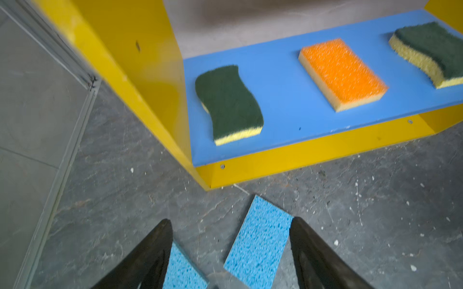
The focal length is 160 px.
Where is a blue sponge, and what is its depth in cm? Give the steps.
Position in the image: (256, 252)
Opposite edges: (237, 234), (281, 254)
Size in pixels = √((281 - 237)² + (254 - 234)²) = 48 px
Physical size ≈ 7.7 cm
Depth = focal length · physical size / size in pixels = 160 · 7.7 / 48 = 25.7 cm
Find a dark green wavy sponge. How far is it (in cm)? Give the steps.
Position in the image: (230, 104)
Opposite edges: (208, 112), (252, 95)
Size in pixels = √((252 - 208)² + (112 - 95)²) = 47 px
Physical size ≈ 6.5 cm
Depth = focal length · physical size / size in pixels = 160 · 6.5 / 47 = 22.1 cm
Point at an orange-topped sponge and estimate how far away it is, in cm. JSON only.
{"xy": [348, 82], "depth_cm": 22.5}
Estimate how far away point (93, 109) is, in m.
0.454
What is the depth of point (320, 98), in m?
0.240
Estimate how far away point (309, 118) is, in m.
0.227
